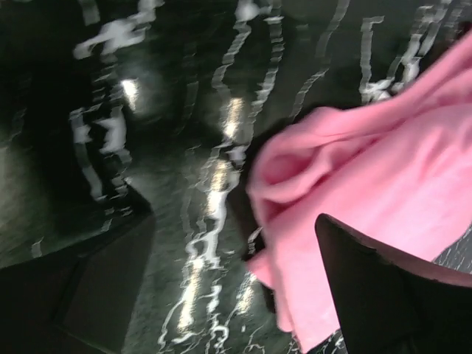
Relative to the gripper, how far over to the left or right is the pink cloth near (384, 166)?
From here, 9.6 centimetres to the right.
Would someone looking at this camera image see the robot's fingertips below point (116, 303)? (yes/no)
No.
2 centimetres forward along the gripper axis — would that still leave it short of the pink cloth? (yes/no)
yes
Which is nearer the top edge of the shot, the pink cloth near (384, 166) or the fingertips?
The pink cloth near (384, 166) is nearer the top of the shot than the fingertips.
